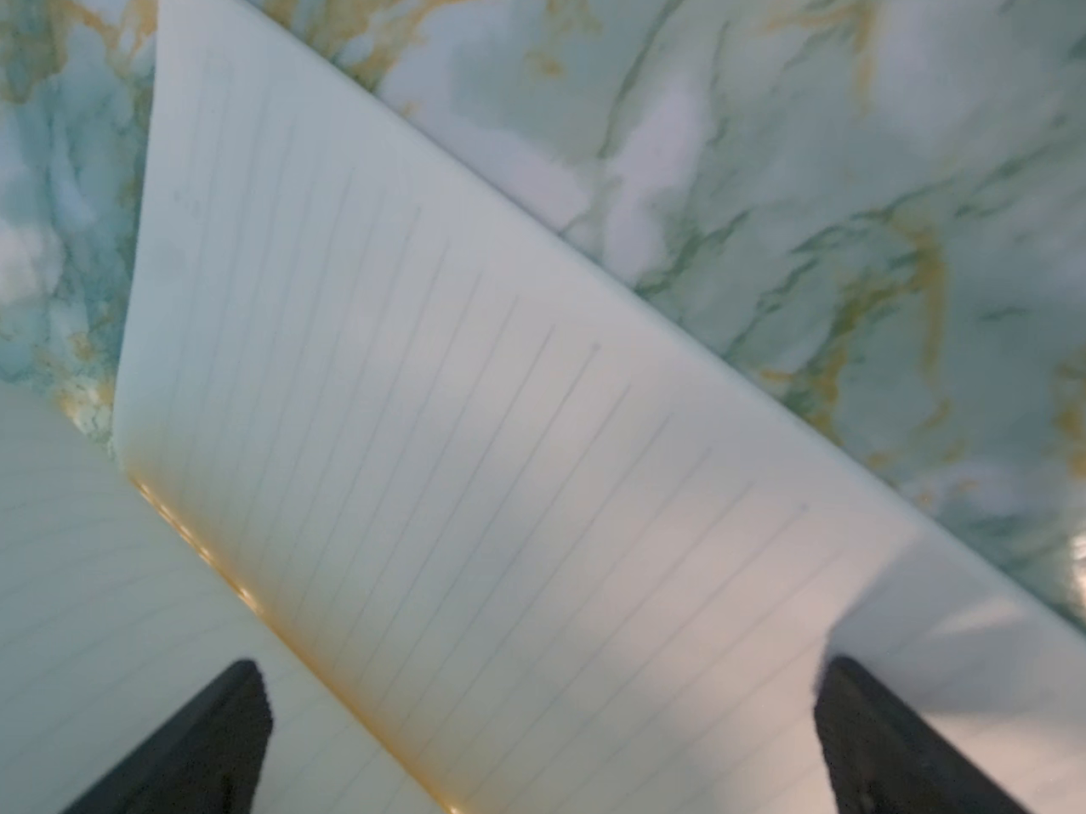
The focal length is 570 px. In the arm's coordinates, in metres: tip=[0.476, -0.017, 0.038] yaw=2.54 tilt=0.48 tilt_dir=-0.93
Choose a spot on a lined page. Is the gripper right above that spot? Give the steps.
Lined page: at (571, 560)
Going straight down, the gripper lands at: (578, 594)
Error right in the picture ~ -0.001 m
Error up in the picture ~ 0.007 m
Picture right, in the arm's axes = (cos(yaw), sin(yaw)) = (cos(2.54), sin(2.54)) = (-0.824, 0.566)
Picture up, in the arm's axes = (-sin(yaw), cos(yaw)) = (-0.566, -0.824)
Move = error right * picture right + error up * picture up = -0.001 * (-0.824, 0.566) + 0.007 * (-0.566, -0.824) = (-0.003, -0.006) m
Target = tip + move = (0.476, -0.017) + (-0.003, -0.006) = (0.473, -0.023) m
Length of the move = sqrt((-0.003)**2 + (-0.006)**2) = 0.007 m
Lined up (within 0.02 m)? 0.007 < 0.02, so yes
